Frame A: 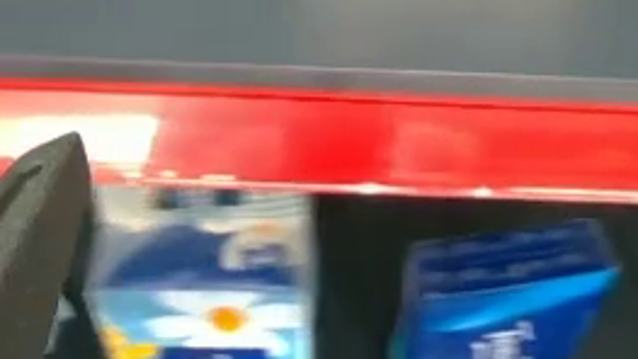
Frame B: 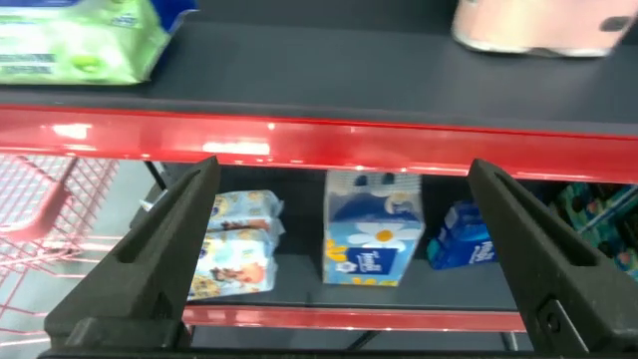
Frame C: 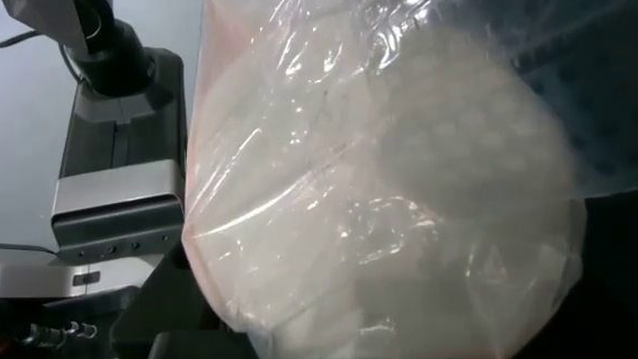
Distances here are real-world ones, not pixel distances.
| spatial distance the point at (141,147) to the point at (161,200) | 3.3 inches |
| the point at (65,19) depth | 14.0 inches |
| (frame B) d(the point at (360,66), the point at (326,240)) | 10.7 inches |
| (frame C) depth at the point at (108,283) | 13.9 inches |
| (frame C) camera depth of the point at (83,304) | 13.7 inches |
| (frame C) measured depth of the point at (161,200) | 15.1 inches |
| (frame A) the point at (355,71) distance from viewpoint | 12.2 inches |
